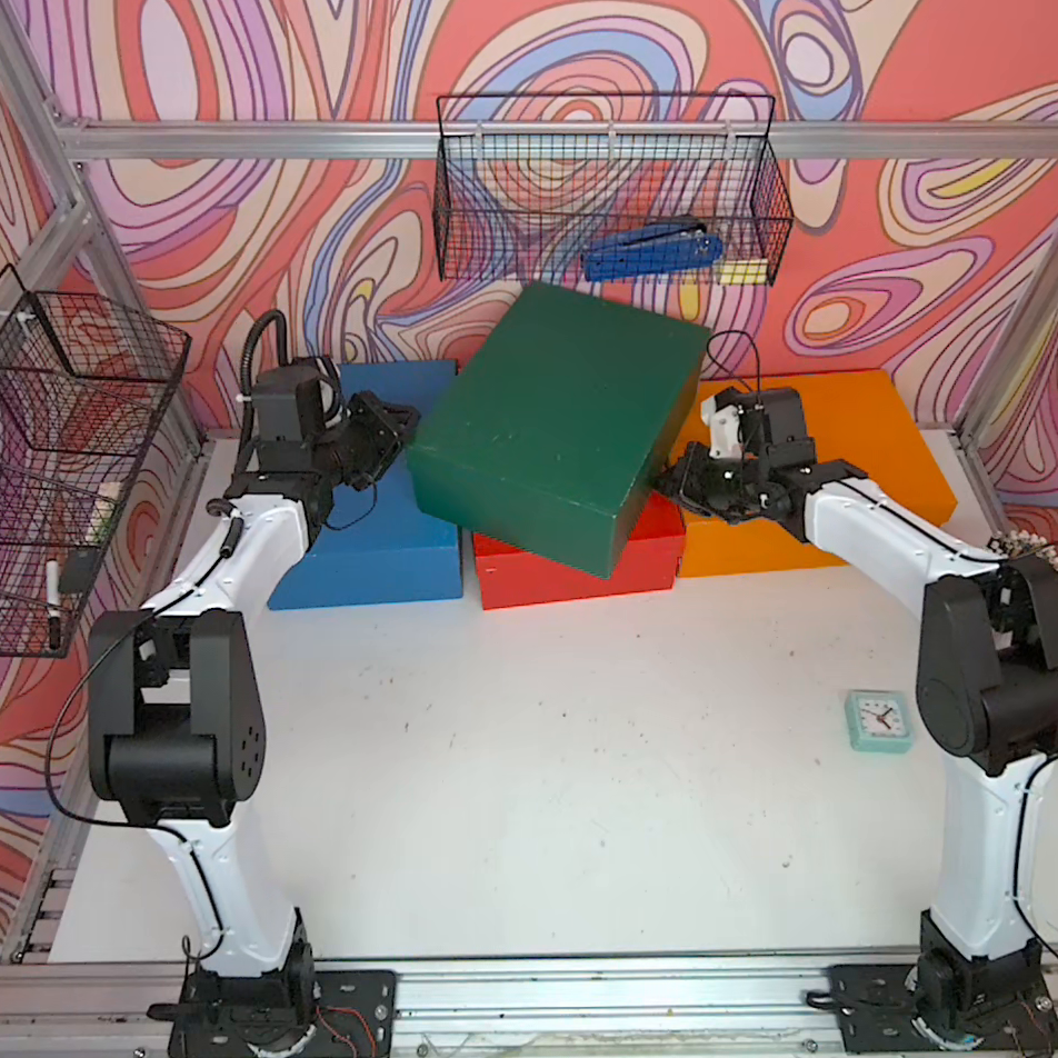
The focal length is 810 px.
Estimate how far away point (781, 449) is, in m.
0.790
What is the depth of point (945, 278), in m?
1.077
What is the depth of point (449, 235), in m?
0.916
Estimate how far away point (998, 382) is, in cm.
117.9
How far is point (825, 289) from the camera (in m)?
1.091
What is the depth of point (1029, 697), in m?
0.556
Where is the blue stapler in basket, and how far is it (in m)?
(658, 248), 0.831 m
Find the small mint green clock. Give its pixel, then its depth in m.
(879, 727), 0.911 m
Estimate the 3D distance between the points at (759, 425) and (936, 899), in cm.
43.9
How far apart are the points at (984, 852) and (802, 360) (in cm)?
74.2
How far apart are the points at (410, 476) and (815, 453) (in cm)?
44.0
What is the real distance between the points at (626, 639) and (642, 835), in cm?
23.7
